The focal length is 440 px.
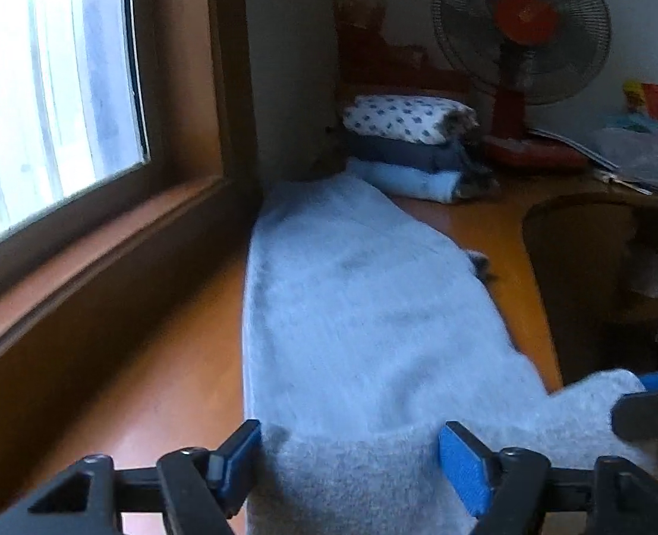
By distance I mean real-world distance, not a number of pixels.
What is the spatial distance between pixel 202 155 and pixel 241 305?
0.870 ft

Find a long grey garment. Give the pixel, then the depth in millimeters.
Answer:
(359, 328), 401 millimeters

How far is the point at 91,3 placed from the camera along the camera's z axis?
1.538ft

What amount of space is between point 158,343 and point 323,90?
846mm

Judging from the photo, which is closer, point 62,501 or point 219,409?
point 62,501

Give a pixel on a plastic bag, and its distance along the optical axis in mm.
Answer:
(651, 150), 882 mm

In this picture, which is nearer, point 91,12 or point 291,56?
point 91,12

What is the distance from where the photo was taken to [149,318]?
469 millimetres

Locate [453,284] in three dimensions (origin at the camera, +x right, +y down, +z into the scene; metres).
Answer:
(0.124, 0.015, 0.439)

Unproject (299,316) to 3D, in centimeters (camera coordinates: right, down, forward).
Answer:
(-2.8, 4.7, 42.8)

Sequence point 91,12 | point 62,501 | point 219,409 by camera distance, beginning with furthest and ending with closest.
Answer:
point 91,12 → point 219,409 → point 62,501

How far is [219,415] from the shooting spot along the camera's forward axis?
0.329m

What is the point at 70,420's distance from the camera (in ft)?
1.079

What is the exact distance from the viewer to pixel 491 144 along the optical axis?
94.1 centimetres

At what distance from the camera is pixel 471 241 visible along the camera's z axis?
588 millimetres

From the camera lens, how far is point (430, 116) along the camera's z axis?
69.4cm

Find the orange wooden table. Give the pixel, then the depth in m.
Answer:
(163, 370), 0.387 m

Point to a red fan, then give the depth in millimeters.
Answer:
[520, 43], 826 millimeters

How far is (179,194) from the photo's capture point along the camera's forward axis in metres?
0.582

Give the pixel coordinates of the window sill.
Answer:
[15,299]

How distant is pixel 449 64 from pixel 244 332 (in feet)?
3.421

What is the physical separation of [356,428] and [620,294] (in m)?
1.064
